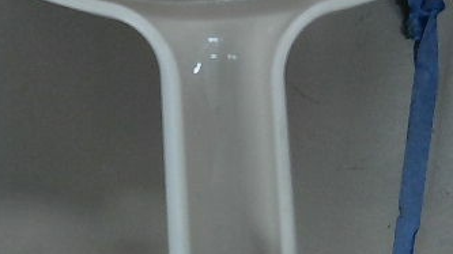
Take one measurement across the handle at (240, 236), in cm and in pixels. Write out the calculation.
True span ≈ 3.0 cm
Edges: (171, 239), (293, 234)
Span in the image = sqrt((293 - 171)^2 + (239 - 234)^2) = 122 px
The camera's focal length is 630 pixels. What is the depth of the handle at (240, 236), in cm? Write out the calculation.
Depth = focal length * true span / span in the image = 630 * 3.0 / 122 = 15.5 cm
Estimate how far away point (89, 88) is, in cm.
24.6
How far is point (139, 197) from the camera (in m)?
0.256
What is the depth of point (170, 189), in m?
0.160
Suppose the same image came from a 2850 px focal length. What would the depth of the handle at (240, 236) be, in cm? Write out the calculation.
Depth = focal length * true span / span in the image = 2850 * 3.0 / 122 = 70.1 cm
